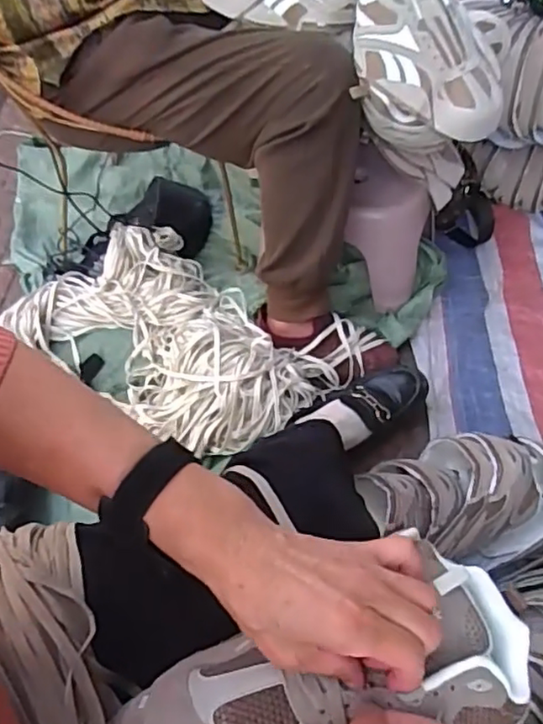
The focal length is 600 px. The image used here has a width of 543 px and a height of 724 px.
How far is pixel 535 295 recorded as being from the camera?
1061mm

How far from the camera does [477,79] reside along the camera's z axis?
0.747 meters

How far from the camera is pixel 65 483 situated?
0.347m

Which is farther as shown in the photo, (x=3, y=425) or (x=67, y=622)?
(x=67, y=622)

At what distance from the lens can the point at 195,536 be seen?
33.2 centimetres

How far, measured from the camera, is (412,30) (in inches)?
28.90

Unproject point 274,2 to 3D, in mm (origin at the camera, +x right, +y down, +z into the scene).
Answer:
(5, -479, 819)

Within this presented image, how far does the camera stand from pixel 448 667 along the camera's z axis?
1.118ft

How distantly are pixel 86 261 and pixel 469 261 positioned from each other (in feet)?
2.393

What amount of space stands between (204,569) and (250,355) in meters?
0.590

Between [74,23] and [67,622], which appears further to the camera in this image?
[74,23]

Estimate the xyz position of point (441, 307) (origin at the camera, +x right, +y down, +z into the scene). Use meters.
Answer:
(0.302, -0.095, 1.059)

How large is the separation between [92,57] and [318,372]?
1.799 ft

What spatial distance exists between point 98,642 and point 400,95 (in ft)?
2.231

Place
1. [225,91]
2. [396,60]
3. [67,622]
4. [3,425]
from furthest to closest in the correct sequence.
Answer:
[225,91] → [396,60] → [67,622] → [3,425]

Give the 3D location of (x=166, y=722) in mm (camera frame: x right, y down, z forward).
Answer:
(-60, 206, 338)

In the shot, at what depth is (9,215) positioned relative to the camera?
1322 mm

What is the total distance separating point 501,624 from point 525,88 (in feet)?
2.881

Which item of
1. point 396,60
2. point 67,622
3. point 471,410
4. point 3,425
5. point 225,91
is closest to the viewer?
point 3,425

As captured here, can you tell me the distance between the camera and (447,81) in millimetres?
742

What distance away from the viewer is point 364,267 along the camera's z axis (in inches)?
42.70

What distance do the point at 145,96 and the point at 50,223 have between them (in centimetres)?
57.6

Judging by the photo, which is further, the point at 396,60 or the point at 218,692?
the point at 396,60
